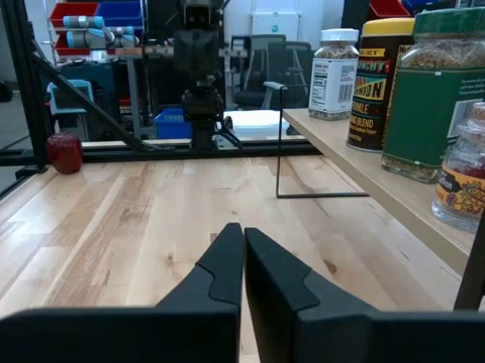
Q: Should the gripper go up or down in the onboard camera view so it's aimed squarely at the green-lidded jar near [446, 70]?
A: up
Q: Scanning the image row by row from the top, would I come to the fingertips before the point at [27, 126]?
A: no
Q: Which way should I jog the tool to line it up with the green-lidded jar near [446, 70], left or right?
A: right
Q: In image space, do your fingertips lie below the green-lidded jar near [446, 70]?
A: yes
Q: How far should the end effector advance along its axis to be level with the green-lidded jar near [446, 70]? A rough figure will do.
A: 0.11 metres
